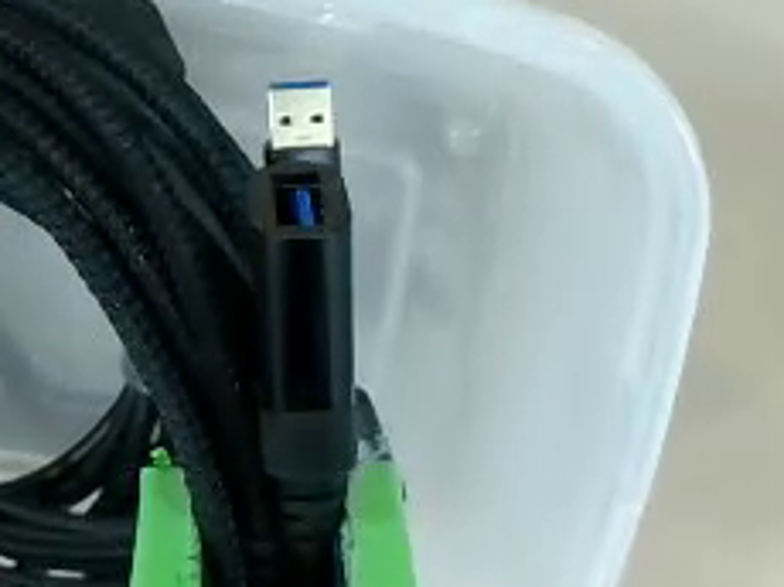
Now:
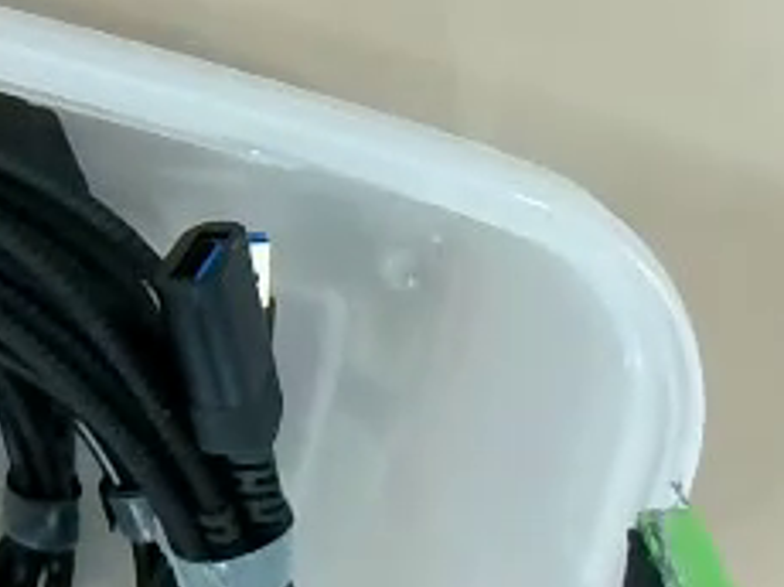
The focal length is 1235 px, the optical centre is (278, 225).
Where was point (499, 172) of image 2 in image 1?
[529, 18]
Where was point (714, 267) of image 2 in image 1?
[748, 132]
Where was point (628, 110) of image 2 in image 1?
out of view
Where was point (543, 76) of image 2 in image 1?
out of view
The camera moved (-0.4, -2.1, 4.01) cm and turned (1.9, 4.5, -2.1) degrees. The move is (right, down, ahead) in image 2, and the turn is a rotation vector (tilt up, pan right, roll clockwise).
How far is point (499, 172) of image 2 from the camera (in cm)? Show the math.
Match in image 1: (529, 18)
Lens distortion: small
With the camera's turn undone = (529, 18) rotated by (-1.9, -4.5, 2.1) degrees = (435, 70)
Shift in y = 70 - 172 = -102 px
Pixels from centre = 70 - 225 = -155 px
Depth = (focal length * move down - pixels from centre * move ahead) / shift = (1235 * (-2.1) - (-155) * 4.01) / (-102) = (-2593.5 - (-621.55)) / (-102) = -1971.95 / (-102) = 19.3 cm
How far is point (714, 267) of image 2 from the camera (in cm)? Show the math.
Match in image 1: (748, 132)
Lens distortion: too large to triangulate
Depth: about 29.7 cm
